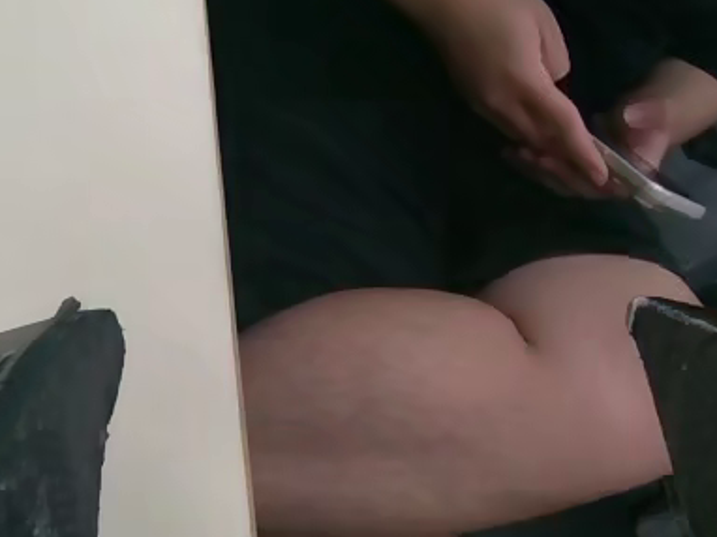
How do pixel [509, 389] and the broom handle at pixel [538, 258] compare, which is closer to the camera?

no broom handle in view

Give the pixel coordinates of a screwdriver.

no screwdriver visible

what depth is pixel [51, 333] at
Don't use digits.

three inches

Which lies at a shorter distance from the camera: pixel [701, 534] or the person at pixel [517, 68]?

pixel [701, 534]

